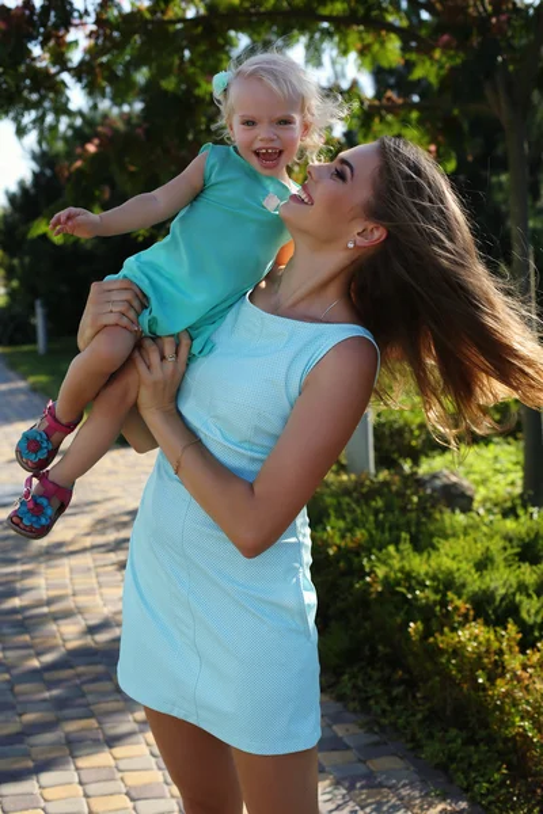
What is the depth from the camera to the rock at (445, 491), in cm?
694.5
